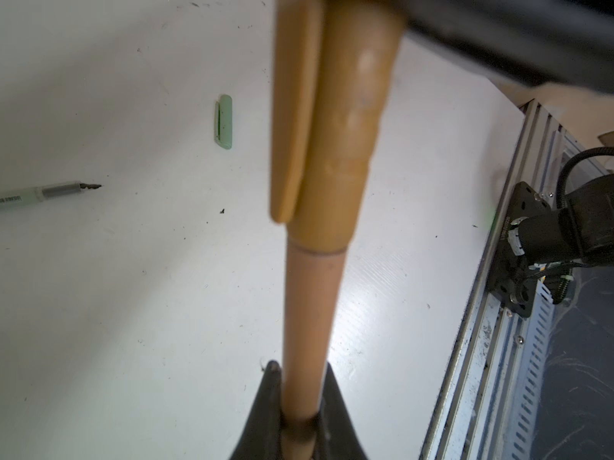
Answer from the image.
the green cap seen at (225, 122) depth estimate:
275 mm
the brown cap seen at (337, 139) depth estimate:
43 mm
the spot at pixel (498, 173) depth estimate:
417 mm
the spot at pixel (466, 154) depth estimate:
402 mm
